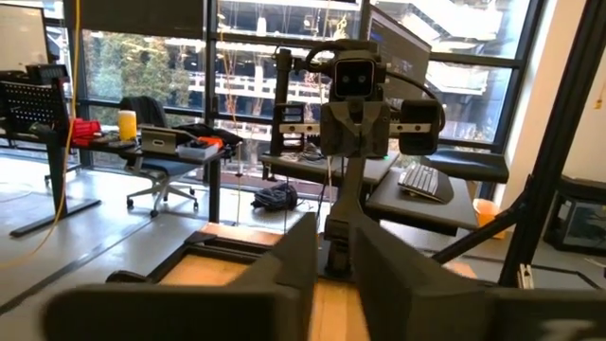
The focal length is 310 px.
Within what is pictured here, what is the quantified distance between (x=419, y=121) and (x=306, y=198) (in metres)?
2.92

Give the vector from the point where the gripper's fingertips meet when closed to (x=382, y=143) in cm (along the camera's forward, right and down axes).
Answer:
(21.7, 7.1, -5.1)

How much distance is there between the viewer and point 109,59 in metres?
3.51

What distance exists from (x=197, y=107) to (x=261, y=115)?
0.76 meters

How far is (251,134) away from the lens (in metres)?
3.50

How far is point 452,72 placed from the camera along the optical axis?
3113mm

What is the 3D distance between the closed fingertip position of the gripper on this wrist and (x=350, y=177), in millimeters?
605

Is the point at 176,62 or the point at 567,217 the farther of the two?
the point at 176,62

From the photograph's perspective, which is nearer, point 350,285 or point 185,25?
point 350,285

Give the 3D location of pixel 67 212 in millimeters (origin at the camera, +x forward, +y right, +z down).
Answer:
(2606, -2049, 336)

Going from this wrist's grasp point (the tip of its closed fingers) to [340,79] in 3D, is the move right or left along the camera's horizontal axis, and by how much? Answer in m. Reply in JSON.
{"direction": "right", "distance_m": 0.035}

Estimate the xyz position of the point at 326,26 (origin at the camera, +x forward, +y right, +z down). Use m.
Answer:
(3.149, 0.210, -1.512)

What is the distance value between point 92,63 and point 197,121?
1.43m

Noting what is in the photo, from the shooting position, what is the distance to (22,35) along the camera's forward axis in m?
2.99

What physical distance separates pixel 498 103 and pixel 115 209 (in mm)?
3887

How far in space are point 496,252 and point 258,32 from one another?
3.14 m

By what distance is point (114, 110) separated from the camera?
358.2 centimetres

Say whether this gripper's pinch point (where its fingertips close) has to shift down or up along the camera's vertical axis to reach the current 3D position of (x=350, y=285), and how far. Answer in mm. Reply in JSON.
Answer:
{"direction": "down", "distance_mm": 230}

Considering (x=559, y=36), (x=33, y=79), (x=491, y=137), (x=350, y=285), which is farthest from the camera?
(x=491, y=137)

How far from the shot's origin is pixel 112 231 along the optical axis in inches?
95.48

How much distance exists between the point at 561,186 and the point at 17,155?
5.86m

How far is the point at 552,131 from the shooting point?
56.1 cm

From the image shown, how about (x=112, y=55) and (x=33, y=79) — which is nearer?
(x=33, y=79)

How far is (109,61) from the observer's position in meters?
3.52

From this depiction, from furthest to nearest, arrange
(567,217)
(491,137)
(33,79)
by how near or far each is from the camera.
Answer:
(491,137) > (567,217) > (33,79)

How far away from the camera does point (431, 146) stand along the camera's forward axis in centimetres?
36.2

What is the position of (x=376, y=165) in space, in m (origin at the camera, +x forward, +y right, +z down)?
(1.278, 0.294, -0.034)
